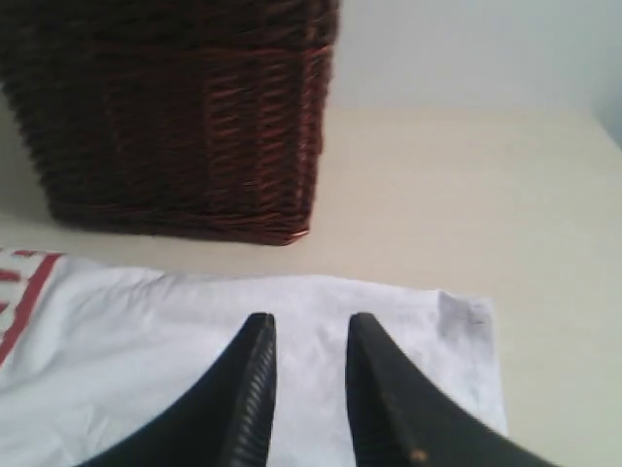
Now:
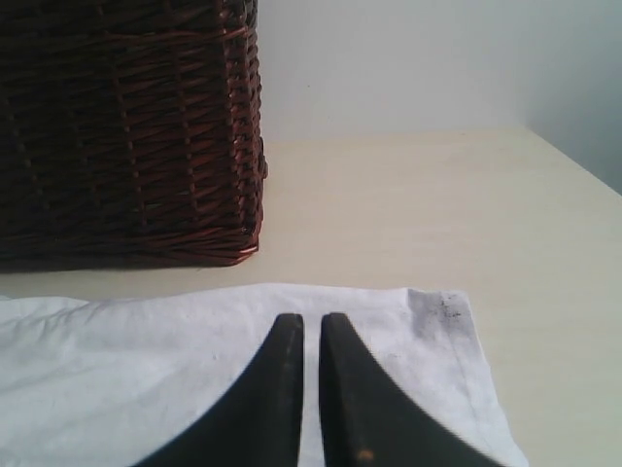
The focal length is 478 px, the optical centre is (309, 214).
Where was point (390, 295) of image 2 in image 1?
[422, 295]
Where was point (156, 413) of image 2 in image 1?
hidden
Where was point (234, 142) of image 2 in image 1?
[301, 146]
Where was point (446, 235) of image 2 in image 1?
[482, 239]
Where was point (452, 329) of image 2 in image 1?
[473, 335]
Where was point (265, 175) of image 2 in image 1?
[318, 153]
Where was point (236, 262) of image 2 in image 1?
[289, 242]
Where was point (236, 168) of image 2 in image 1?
[298, 167]
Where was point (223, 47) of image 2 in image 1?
[304, 64]
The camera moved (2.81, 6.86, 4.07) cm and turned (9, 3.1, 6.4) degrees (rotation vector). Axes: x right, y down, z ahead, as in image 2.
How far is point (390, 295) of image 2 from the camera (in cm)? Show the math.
In image 1: (422, 295)
Lens distortion: small
With the camera's turn undone = (422, 295) rotated by (-9, -3.1, -6.4) degrees = (412, 361)
Disparity in y = 361 - 295 = 66 px
Pixels from centre = 361 - 214 = 147 px
Depth = (focal length * move down - pixels from centre * move ahead) / disparity = (478 * 6.86 - 147 * 4.07) / 66 = (3279.08 - 598.29) / 66 = 2680.79 / 66 = 40.6 cm
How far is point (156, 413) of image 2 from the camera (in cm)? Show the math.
In image 1: hidden, so can't triangulate
Depth ~ 31.3 cm
